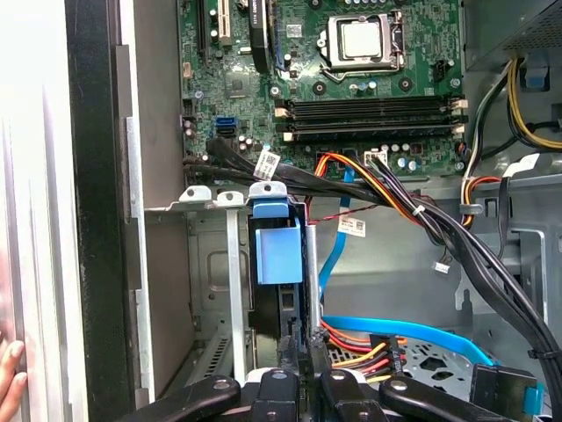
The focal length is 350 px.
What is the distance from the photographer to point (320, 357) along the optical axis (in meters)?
0.136

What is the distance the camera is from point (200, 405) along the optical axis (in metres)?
0.094

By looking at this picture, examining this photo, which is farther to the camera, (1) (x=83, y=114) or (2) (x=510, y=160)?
(2) (x=510, y=160)

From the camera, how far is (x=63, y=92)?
0.325 m

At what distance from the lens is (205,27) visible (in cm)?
29.7

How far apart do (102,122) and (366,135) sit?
0.207m

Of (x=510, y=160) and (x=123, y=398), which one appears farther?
(x=510, y=160)

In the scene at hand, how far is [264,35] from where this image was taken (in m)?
0.234

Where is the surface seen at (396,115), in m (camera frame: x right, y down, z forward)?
(0.099, -0.085, 0.295)

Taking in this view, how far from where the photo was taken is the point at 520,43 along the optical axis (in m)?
0.261

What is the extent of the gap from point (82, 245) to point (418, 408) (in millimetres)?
138

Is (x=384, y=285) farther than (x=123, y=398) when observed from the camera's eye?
Yes

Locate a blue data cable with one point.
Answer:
[395, 330]

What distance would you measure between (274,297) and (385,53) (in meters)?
0.239

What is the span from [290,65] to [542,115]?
9.08 inches

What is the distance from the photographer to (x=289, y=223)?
17.2 centimetres

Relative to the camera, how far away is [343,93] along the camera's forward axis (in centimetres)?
30.1

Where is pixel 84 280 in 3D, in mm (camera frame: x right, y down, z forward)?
(-83, 27, 147)
